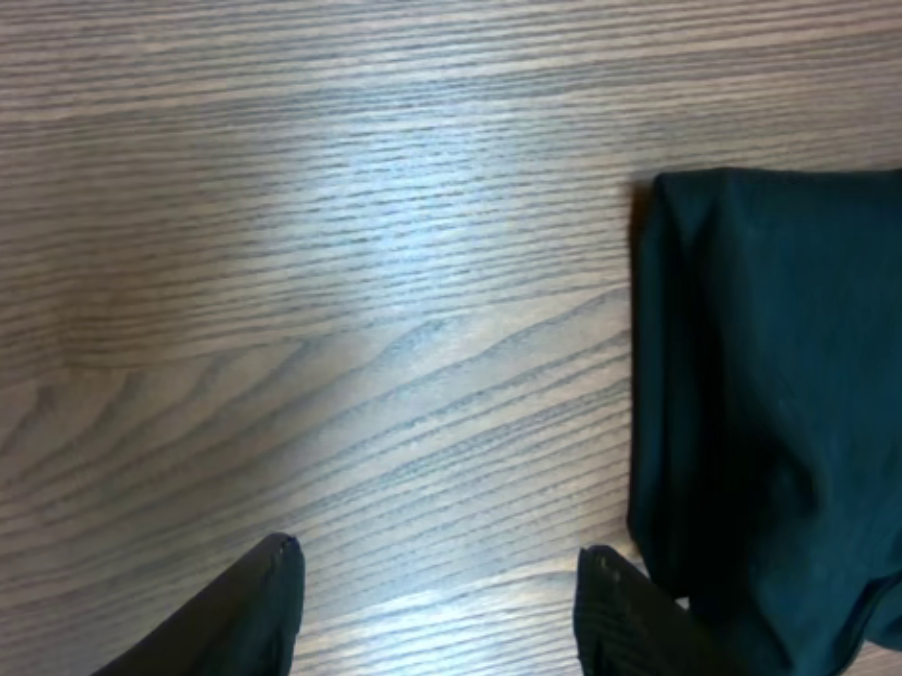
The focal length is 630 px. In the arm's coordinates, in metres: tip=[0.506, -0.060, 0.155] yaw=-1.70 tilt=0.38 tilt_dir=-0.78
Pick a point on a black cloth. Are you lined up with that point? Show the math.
Black cloth: pixel (845, 431)
Where the gripper would land: (346, 370)
Gap right in the image ≈ 0.198 m
Gap up in the image ≈ -0.023 m
Image right, in the arm's axes = (cos(yaw), sin(yaw)) = (cos(-1.70), sin(-1.70)) = (-0.129, -0.992)
Image up, in the arm's axes = (-sin(yaw), cos(yaw)) = (0.992, -0.129)
Move = gap right * image right + gap up * image up = 0.198 * (-0.129, -0.992) + (-0.023) * (0.992, -0.129) = (-0.048, -0.193) m
Target = tip + move = (0.506, -0.060) + (-0.048, -0.193) = (0.458, -0.253) m
Distance to move = sqrt((-0.048)^2 + (-0.193)^2) = 0.199 m
Lined up (within 0.02 m)? 0.199 >= 0.02, so no
